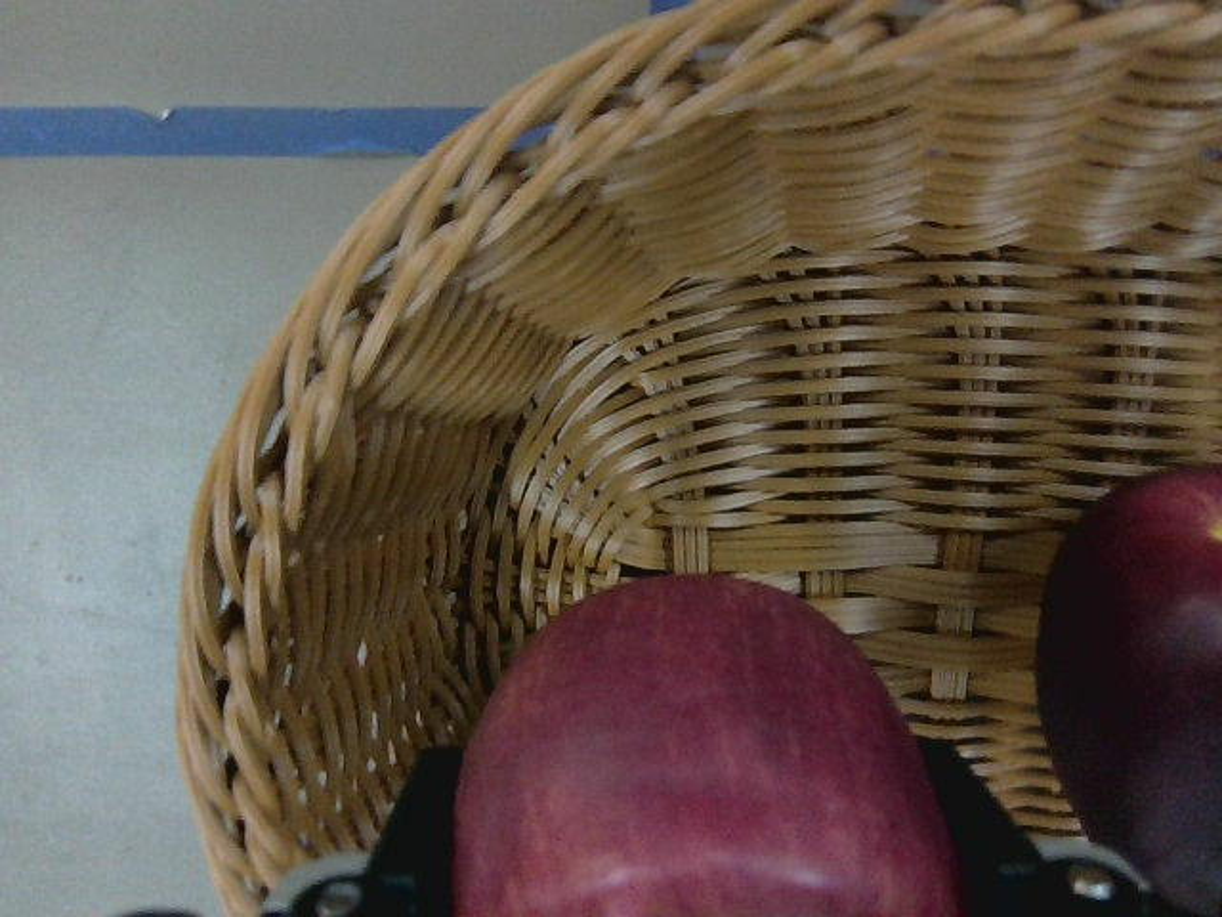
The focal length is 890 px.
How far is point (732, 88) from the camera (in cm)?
12.6
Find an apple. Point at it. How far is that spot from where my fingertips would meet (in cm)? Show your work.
Where the fingertips would meet: at (680, 778), depth ~ 16.0 cm
Apple: at (690, 749), depth ~ 11.7 cm
Ahead = object depth - fingertip depth = 11.7 - 16.0 = -4.3 cm
Right of the fingertips ~ -0.2 cm
Down from the fingertips ~ -1.9 cm
Straight-line distance = sqrt(ahead**2 + right**2 + down**2) = sqrt((-4.3)**2 + (-0.2)**2 + (-1.9)**2) = 4.7 cm
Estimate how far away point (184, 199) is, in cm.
19.0
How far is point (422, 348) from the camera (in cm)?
14.5
